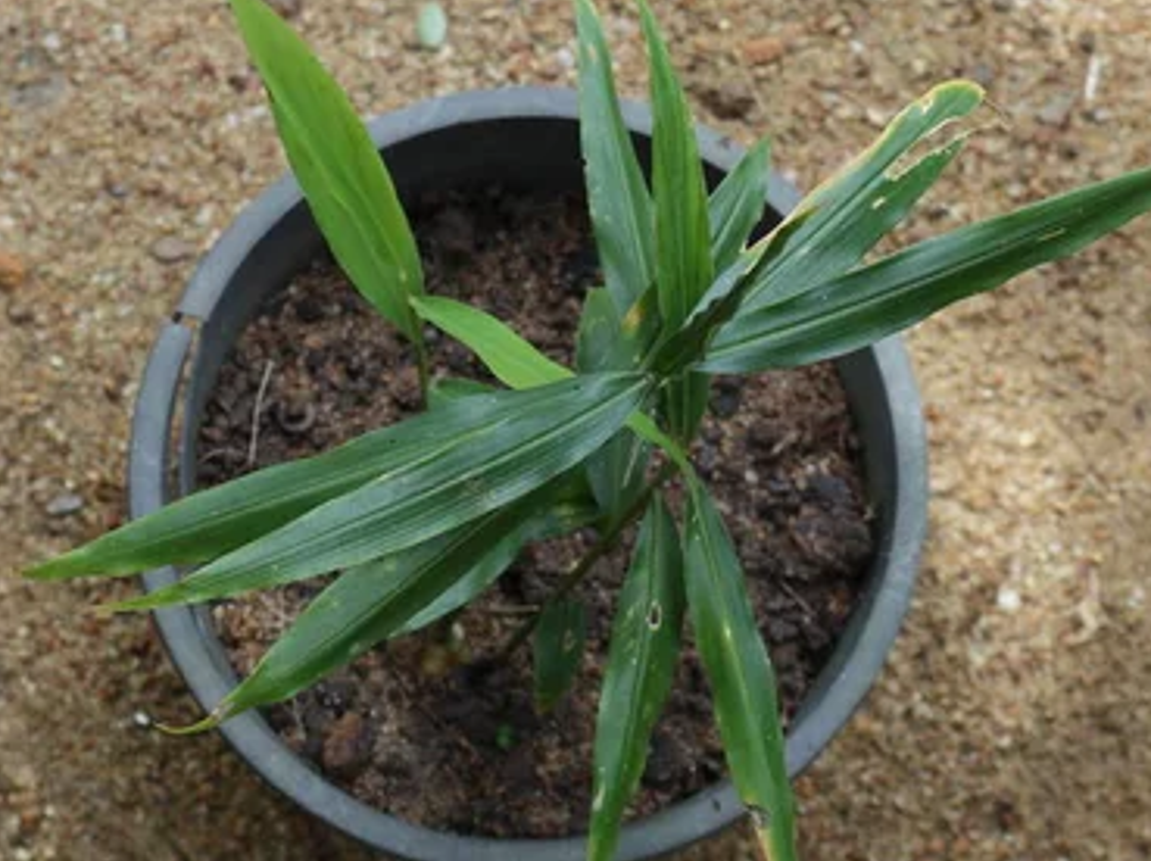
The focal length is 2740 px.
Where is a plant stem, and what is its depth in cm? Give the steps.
Position in the image: (594, 553)
Edge pixels: (503, 653), (675, 463)
Apparent size = sqrt((675 - 503)^2 + (653 - 463)^2) = 256 px
Real size: about 8.3 cm
Distance from the camera = focal length * real size / apparent size = 2740 * 8.3 / 256 = 88.8 cm
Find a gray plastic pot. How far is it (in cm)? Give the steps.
Position in the image: (509, 163)
Edge pixels: (216, 244), (846, 719)
Apparent size = sqrt((846 - 216)^2 + (719 - 244)^2) = 789 px
Real size: about 28.2 cm
Distance from the camera = focal length * real size / apparent size = 2740 * 28.2 / 789 = 97.9 cm
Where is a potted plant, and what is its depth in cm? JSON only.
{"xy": [566, 432], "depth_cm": 80.1}
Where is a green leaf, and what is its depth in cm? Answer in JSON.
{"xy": [956, 266], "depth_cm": 79.8}
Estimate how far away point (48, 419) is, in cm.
112.6
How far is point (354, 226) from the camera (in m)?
0.87
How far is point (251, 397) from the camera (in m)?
1.01
